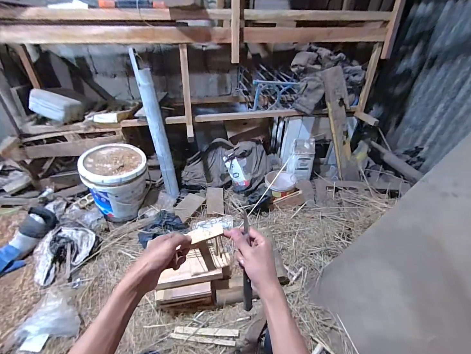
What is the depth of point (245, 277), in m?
0.419
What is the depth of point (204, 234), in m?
0.437
